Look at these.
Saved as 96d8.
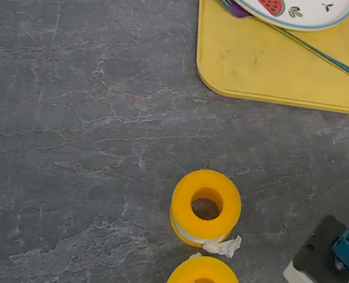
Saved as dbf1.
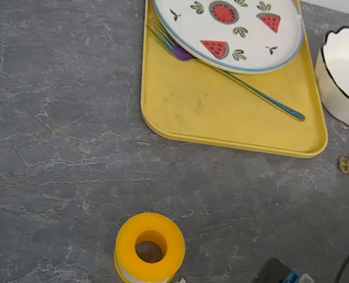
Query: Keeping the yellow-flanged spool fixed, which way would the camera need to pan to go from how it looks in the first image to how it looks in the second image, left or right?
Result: Right
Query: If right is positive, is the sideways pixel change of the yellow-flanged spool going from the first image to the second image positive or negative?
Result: Negative
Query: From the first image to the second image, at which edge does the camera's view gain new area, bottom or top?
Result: Top
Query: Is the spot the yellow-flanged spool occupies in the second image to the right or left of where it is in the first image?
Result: Left
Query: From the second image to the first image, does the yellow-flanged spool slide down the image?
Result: No
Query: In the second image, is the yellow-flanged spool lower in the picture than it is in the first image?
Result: Yes
